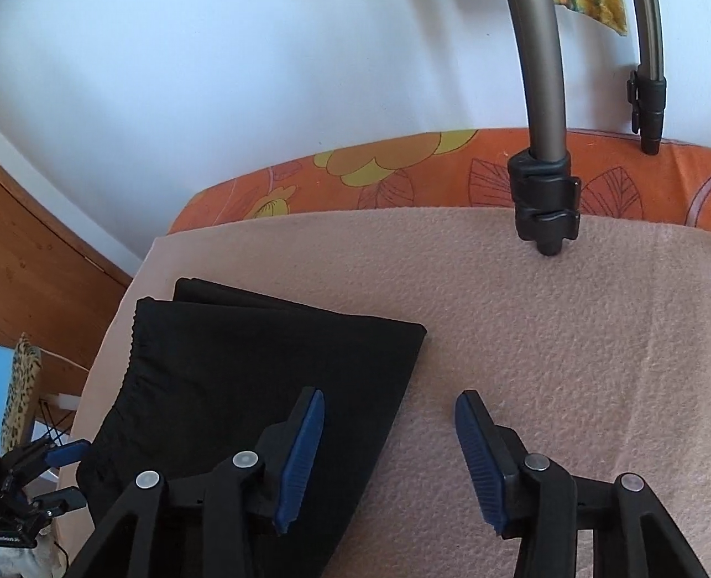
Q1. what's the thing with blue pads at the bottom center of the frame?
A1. a robot gripper

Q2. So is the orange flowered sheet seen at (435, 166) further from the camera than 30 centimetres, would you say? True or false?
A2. false

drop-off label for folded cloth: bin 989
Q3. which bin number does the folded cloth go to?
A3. bin 989

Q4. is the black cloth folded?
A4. yes, it's folded

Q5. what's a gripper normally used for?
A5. It's used to grab and hold objects so they can be moved.

